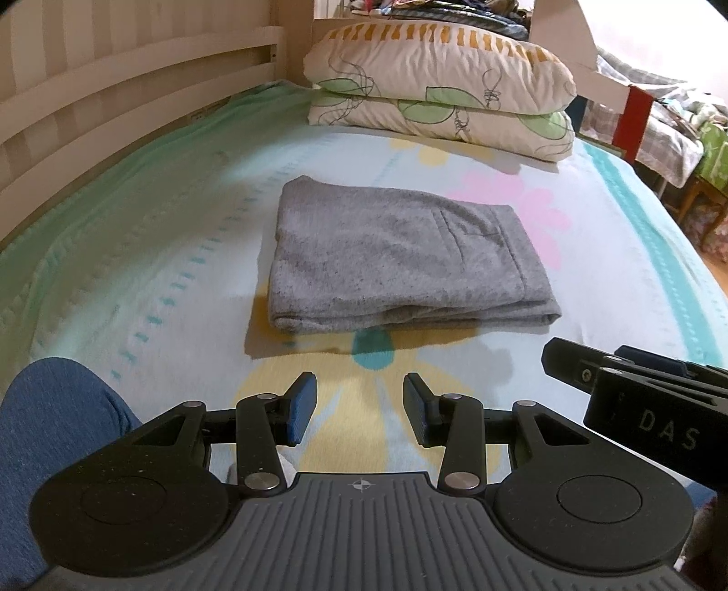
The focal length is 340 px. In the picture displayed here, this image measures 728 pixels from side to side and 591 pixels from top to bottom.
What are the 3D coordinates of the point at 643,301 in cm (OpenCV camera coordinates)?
(39.9, -0.6, 35.3)

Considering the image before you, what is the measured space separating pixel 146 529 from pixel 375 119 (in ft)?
2.526

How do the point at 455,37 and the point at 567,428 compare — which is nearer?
the point at 567,428

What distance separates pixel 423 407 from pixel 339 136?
68.3cm

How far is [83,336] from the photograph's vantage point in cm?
28.3

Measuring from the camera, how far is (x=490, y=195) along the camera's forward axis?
0.512 meters

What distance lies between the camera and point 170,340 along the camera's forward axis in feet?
0.952

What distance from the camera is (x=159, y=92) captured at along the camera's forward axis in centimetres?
59.1

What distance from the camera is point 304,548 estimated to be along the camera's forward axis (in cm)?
4.4

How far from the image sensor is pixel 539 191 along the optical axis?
539 millimetres

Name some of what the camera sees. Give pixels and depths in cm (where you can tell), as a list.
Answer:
- bed sheet (137, 255): 37.7 cm
- wooden rail (115, 135): 51.9 cm
- grey pants (401, 259): 31.7 cm
- blue-clad knee (50, 432)

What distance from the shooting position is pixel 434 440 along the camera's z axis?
97mm

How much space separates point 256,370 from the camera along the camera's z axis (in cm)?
26.9

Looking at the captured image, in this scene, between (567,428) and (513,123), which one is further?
(513,123)

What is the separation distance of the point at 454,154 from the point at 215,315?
21.88 inches

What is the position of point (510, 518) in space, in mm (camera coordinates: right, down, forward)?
(27, 38, 47)

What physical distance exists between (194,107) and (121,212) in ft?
1.454

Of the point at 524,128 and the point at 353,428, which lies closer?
the point at 353,428
